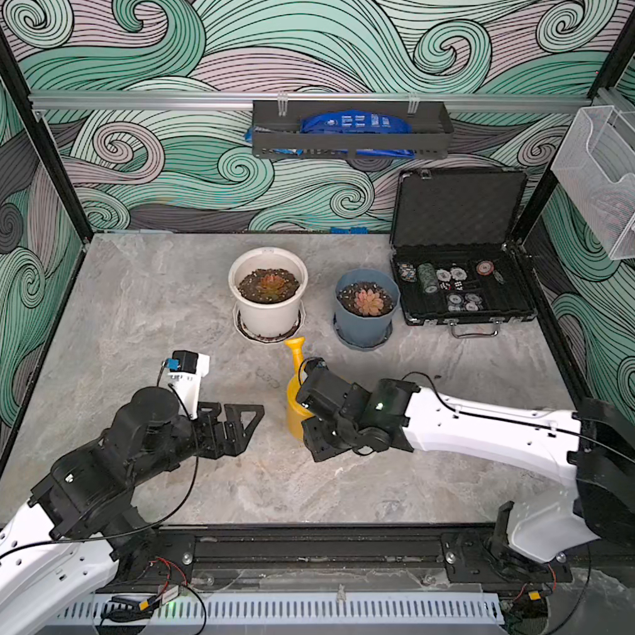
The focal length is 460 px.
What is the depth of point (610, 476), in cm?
41.1
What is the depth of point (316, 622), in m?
0.695
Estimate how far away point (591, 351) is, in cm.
100.2
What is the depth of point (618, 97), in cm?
90.1
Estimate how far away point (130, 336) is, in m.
1.030
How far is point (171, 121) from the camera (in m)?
1.036
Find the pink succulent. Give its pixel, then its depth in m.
(363, 298), 0.964 m
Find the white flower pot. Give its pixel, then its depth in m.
(268, 285), 0.980 m
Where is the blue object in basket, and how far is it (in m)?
(345, 122), 0.940 m
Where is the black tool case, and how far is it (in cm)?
(451, 256), 113.8 cm
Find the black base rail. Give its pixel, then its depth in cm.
(231, 558), 75.8 cm
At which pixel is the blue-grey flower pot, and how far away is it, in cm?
(360, 332), 98.2 cm
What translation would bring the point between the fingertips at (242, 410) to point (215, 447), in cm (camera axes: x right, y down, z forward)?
-2.5, 1.8, -10.4
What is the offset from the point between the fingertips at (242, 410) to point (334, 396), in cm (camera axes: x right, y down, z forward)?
13.2, -5.1, -10.7
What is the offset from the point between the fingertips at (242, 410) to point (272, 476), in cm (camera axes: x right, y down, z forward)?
4.3, 15.9, 12.2
